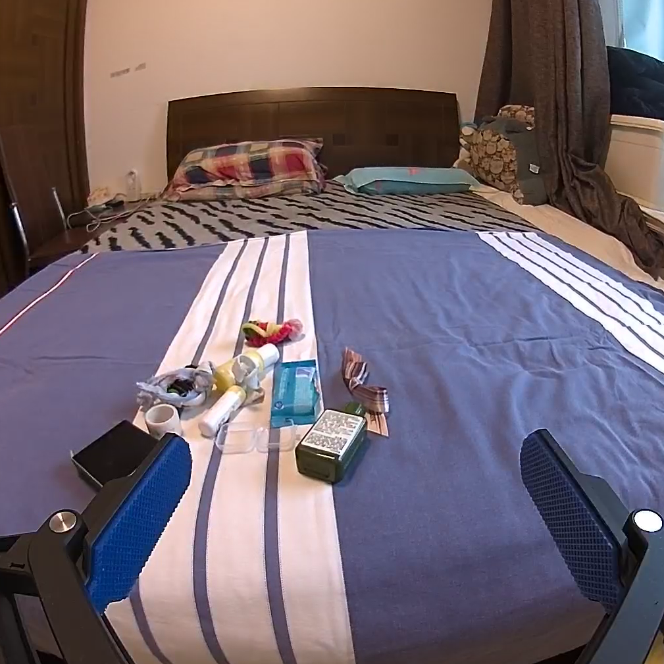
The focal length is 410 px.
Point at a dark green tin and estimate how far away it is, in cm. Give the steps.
Position in the image: (332, 443)
Edge pixels: (311, 428), (356, 454)
Span in pixels = sqrt((356 - 311)^2 + (454 - 428)^2) = 52 px
Physical span ≈ 4.2 cm
Distance = focal length * physical span / span in pixels = 410 * 4.2 / 52 = 33.1 cm
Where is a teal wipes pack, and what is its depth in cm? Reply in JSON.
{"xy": [295, 393], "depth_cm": 38.8}
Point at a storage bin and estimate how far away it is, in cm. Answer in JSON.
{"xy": [654, 162], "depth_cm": 99.2}
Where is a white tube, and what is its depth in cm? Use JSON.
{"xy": [221, 409], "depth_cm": 37.1}
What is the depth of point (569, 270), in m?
0.799
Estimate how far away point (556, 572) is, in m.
0.233
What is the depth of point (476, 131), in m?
1.831
